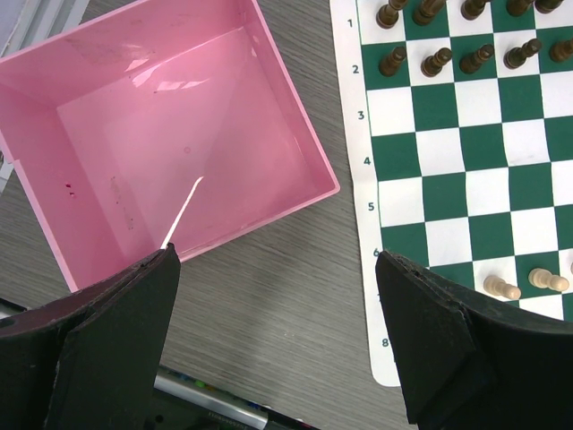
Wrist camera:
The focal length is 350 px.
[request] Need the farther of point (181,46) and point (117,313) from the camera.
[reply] point (181,46)
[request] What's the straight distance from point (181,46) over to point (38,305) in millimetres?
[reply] 228
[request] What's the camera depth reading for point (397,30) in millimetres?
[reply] 280
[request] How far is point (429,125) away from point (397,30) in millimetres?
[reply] 80
